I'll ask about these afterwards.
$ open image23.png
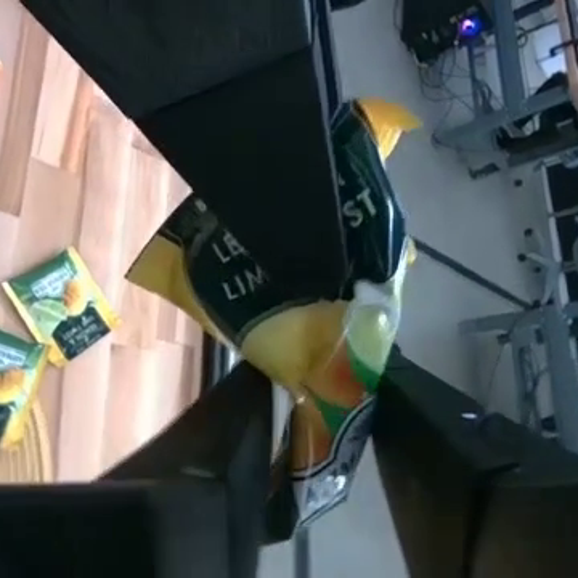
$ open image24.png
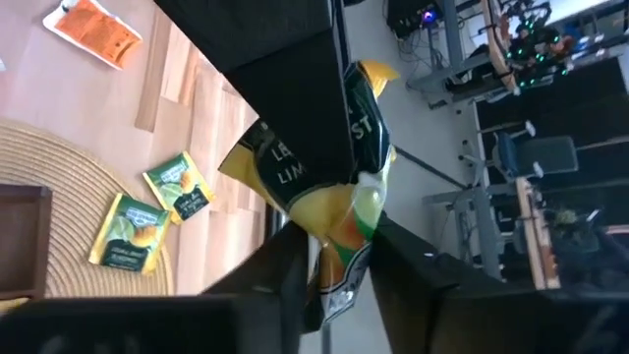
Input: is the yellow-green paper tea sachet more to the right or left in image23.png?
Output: left
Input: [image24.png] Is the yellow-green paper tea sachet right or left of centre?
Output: left
